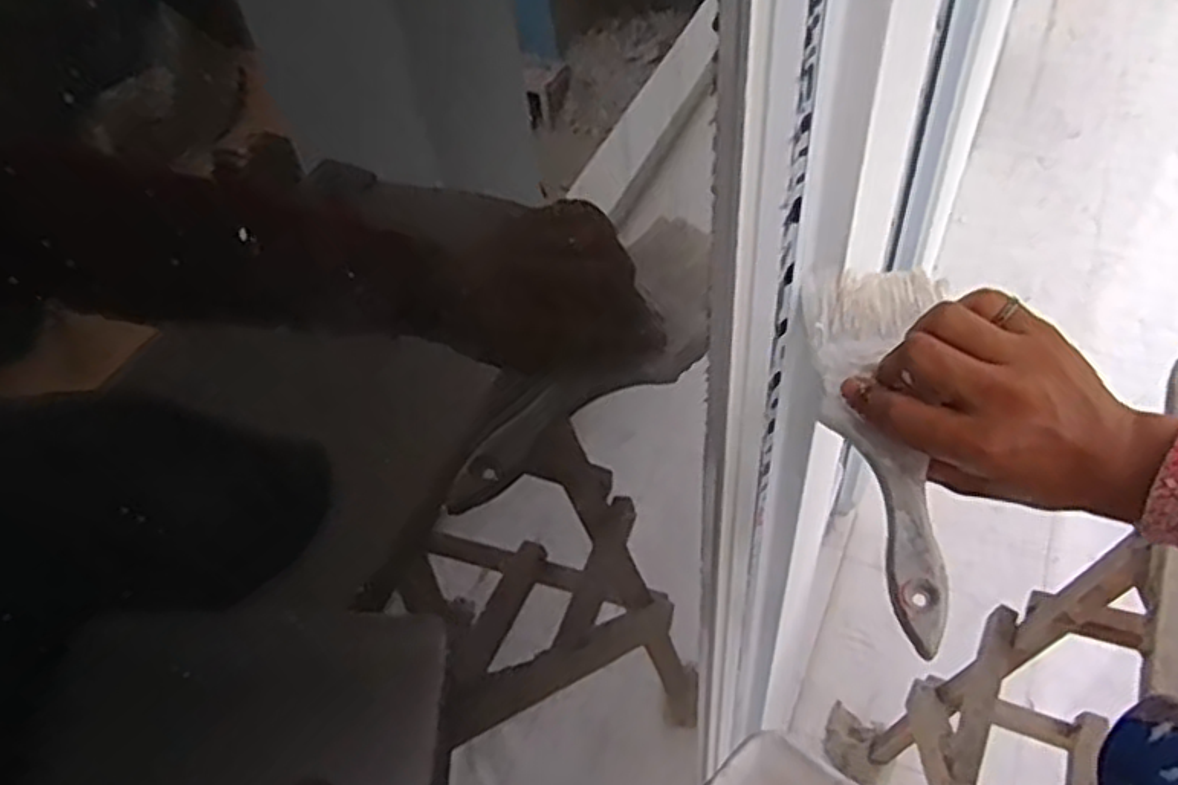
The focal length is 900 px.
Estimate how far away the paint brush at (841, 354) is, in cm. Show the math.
Opposite edges: (919, 270), (924, 661)
Actual span across the view ≈ 19.6 cm
Span in the image = √((924 - 919)² + (661 - 270)²) = 391 px
Depth = focal length · actual span / span in the image = 900 · 19.6 / 391 = 45.1 cm
